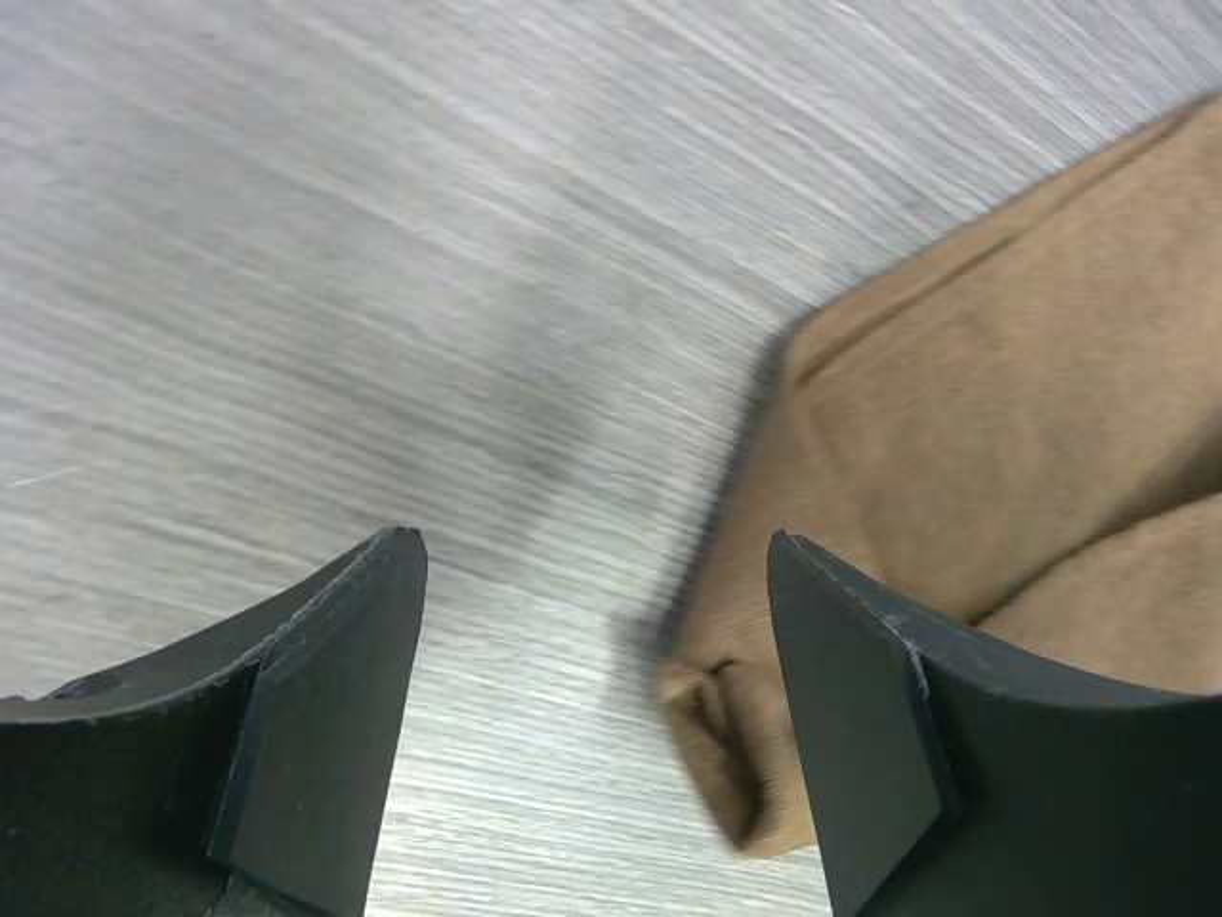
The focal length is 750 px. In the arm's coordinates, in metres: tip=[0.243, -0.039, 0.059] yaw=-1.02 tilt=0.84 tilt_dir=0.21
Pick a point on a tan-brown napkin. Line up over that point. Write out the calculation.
Tan-brown napkin: at (995, 421)
Where the gripper would land: (535, 517)
Gap right in the picture ~ 0.152 m
Gap up in the picture ~ 0.023 m
Picture right, in the arm's axes = (cos(yaw), sin(yaw)) = (cos(-1.02), sin(-1.02)) = (0.523, -0.852)
Picture up, in the arm's axes = (-sin(yaw), cos(yaw)) = (0.852, 0.523)
Move = gap right * picture right + gap up * picture up = 0.152 * (0.523, -0.852) + 0.023 * (0.852, 0.523) = (0.099, -0.117) m
Goal = tip + move = (0.243, -0.039) + (0.099, -0.117) = (0.342, -0.156) m
Length of the move = sqrt(0.099**2 + (-0.117)**2) = 0.153 m
Lined up before the move (within 0.02 m)? 0.153 >= 0.02, so no
